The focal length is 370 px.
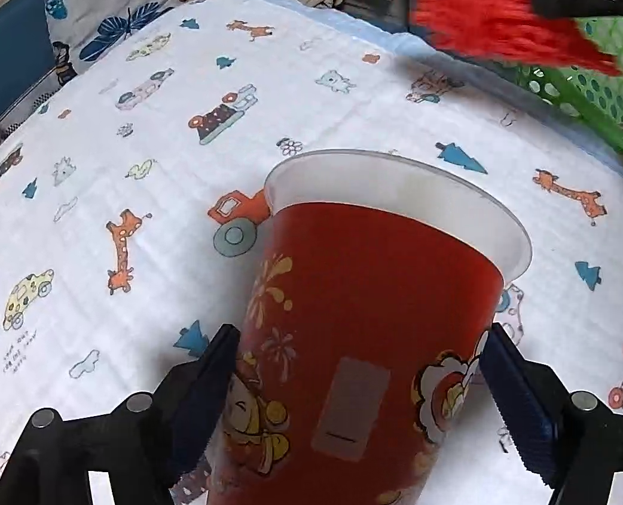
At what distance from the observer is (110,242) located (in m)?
0.183

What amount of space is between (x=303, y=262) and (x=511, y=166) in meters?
0.162

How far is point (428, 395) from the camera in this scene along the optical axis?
0.080 meters

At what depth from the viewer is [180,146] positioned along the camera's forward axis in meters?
0.213

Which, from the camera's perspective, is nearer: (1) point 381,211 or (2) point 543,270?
(1) point 381,211

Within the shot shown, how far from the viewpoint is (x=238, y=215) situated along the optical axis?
0.185m

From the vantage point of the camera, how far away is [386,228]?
0.275ft

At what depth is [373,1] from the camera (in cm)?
78.7

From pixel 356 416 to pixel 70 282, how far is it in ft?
0.574

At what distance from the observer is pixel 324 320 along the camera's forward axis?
83mm

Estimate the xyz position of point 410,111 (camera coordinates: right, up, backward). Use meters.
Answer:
(0.061, 0.089, -0.214)

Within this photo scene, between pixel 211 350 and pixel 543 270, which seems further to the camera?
pixel 543 270

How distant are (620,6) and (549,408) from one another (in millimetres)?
148

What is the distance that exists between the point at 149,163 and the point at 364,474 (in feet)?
0.671

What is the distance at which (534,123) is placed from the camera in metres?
0.204

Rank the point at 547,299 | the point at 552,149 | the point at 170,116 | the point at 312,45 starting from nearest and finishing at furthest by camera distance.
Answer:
the point at 547,299 → the point at 552,149 → the point at 170,116 → the point at 312,45

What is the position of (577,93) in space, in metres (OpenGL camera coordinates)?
(0.182, 0.110, -0.188)

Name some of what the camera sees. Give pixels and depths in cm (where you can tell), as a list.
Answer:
- red cup (354,382): 7.9 cm
- white sheet (91,184): 20.6 cm
- net (497,18)
